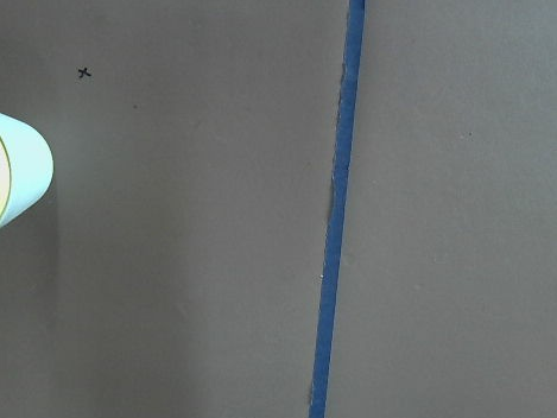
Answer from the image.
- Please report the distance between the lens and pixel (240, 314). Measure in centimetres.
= 35.5
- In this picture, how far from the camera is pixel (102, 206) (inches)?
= 13.4
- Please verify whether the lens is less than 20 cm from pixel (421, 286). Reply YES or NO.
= NO.
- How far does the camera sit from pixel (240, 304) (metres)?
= 0.354
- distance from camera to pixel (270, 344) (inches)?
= 14.1
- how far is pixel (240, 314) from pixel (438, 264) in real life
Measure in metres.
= 0.131
